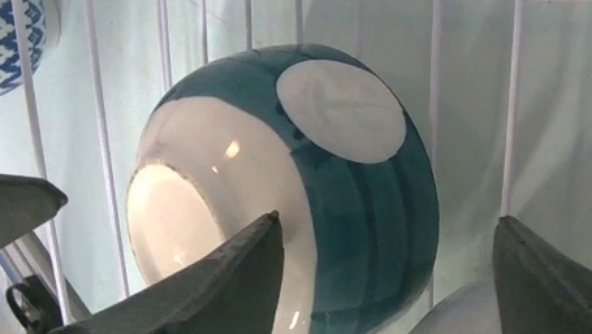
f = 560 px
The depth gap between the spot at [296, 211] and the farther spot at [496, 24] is 3.2 cm.
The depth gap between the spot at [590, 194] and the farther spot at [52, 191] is 5.8 cm.
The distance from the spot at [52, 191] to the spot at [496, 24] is 17.1 cm.
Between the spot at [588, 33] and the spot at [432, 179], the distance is 6.6 cm.
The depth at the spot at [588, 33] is 15.7 cm.
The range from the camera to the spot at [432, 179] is 17.4 cm.
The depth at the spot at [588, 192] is 16.7 cm.
